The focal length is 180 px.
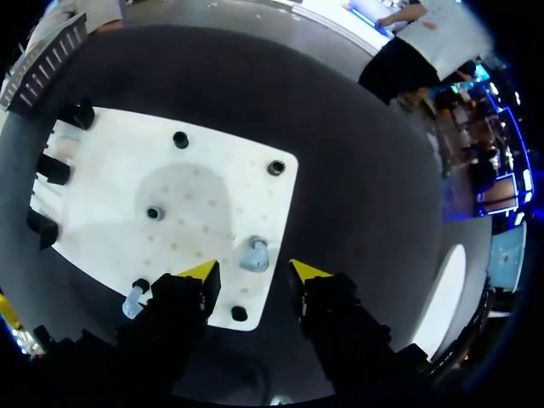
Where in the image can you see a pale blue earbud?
(254,254)

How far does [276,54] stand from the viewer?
6.80 inches

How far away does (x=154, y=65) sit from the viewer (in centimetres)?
13.6

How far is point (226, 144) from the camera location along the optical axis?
0.454 ft

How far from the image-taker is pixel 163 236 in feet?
0.39

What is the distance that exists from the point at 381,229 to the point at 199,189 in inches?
7.52

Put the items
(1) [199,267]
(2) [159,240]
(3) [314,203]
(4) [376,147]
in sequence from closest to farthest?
(1) [199,267]
(2) [159,240]
(3) [314,203]
(4) [376,147]

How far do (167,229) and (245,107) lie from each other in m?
0.12

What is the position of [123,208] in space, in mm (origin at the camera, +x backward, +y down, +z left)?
(-113, 8, 110)

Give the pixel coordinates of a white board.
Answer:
(102, 161)

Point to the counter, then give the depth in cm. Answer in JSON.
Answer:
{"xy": [357, 127], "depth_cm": 18.1}

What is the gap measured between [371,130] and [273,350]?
27.3 centimetres

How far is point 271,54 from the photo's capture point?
0.17 m

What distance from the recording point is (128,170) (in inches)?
4.63

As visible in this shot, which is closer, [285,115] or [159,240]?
[159,240]

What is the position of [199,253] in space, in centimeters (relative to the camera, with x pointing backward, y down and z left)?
(-12.3, 4.1, 4.6)

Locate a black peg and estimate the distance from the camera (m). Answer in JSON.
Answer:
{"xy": [239, 314], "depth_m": 0.113}

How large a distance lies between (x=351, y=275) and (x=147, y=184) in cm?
20.4

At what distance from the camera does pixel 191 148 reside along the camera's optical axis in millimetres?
132

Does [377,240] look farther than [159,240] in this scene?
Yes

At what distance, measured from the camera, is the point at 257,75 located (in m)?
0.16
